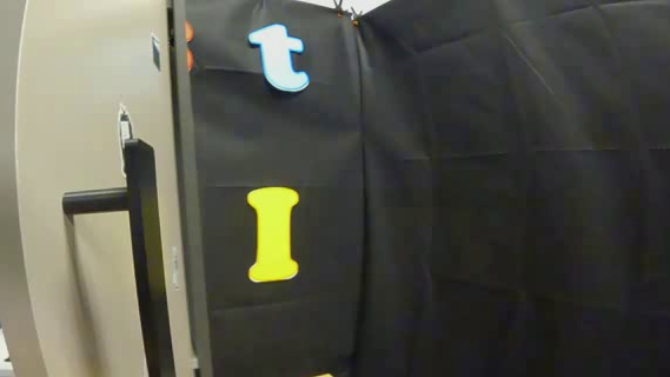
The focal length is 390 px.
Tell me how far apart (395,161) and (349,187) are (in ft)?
0.604

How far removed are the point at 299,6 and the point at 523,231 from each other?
3.599ft

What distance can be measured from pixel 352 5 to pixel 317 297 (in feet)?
4.240

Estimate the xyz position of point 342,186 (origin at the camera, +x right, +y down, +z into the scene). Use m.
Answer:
(0.025, -0.007, 1.256)

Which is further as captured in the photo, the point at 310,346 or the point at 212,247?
the point at 310,346

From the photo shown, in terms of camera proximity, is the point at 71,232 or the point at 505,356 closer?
the point at 71,232

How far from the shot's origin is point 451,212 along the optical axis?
1.052 m

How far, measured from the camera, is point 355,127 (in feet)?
4.282

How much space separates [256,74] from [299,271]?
2.326 feet

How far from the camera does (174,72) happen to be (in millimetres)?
425

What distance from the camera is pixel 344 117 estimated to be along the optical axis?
1.284 m

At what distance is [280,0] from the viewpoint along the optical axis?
3.971ft

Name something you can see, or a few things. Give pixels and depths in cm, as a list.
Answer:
- door (53, 240): 10.6 cm

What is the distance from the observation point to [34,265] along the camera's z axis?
90mm

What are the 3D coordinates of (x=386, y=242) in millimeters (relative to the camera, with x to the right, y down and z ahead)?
(177, 194, 1238)

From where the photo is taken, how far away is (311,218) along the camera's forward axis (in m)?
1.187

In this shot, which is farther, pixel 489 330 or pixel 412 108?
pixel 412 108

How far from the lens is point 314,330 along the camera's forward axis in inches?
46.41
